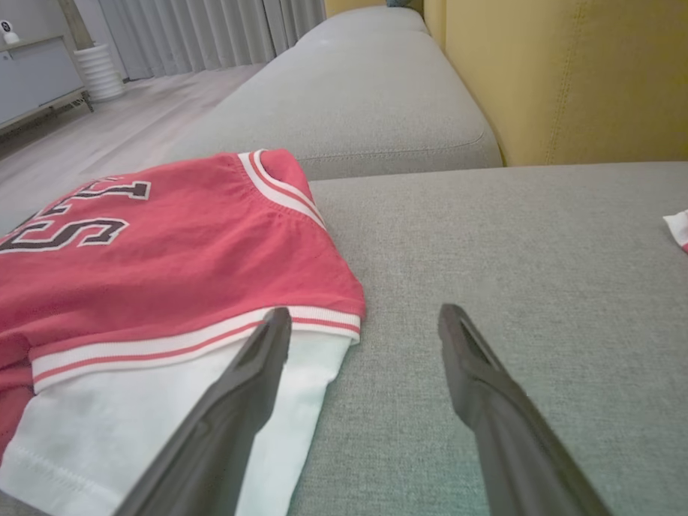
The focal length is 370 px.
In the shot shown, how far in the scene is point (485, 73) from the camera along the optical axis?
0.67 m

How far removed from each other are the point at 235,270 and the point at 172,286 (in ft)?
0.11

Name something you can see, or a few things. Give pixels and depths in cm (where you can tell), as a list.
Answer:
- yellow backrest (628, 64): 38.6 cm
- white sleeve (178, 415)

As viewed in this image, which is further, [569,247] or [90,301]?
[569,247]

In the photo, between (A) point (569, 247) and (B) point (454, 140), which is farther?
(B) point (454, 140)

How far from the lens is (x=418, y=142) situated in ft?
1.76

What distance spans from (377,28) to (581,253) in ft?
4.89

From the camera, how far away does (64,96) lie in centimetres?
255.9

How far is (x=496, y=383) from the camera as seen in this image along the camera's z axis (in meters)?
0.07

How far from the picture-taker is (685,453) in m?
0.13

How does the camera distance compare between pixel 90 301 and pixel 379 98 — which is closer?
pixel 90 301

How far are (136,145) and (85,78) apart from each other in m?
1.52

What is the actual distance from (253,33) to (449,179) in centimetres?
373.5

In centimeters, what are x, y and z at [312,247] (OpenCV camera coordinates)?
(-1.8, -0.6, 21.8)

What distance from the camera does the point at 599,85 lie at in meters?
0.41

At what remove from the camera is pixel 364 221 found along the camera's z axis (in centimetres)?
28.9

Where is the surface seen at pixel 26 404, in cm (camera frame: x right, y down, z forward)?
(-15.0, 6.9, 17.0)

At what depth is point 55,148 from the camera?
2138 millimetres
